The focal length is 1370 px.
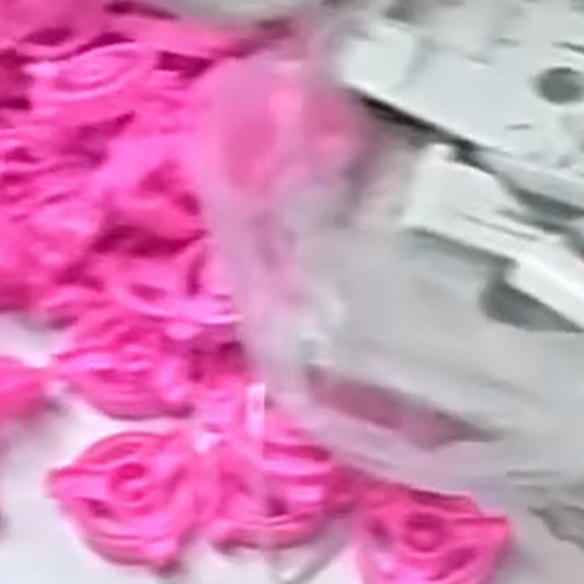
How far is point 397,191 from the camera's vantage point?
55.1cm

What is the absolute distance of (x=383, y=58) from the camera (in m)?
0.582

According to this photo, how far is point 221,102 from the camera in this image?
1.742 ft

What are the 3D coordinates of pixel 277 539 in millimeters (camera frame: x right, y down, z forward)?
(-5, 86, 472)

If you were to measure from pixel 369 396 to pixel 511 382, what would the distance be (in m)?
0.050

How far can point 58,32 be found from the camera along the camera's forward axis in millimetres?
590

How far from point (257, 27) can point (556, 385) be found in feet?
0.712

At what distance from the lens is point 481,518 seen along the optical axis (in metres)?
0.479

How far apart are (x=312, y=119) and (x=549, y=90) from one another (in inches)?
4.00

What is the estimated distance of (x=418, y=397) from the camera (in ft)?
1.497

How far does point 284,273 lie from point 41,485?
0.118m

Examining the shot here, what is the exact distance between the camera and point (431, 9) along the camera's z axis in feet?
1.971

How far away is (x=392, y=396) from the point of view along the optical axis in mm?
456

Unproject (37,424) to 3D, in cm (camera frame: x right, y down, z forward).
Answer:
(-9.8, 5.1, 52.7)

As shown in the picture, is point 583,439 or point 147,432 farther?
point 147,432

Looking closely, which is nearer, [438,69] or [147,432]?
[147,432]

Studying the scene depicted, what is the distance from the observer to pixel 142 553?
47.5 centimetres

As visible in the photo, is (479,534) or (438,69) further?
(438,69)

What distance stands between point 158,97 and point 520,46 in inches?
6.07

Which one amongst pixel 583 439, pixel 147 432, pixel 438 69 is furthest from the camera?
pixel 438 69

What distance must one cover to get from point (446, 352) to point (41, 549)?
160 millimetres

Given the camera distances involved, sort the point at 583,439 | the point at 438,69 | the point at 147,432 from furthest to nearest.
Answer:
the point at 438,69
the point at 147,432
the point at 583,439

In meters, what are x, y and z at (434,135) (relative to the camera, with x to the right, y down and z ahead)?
(0.059, -0.065, 0.568)
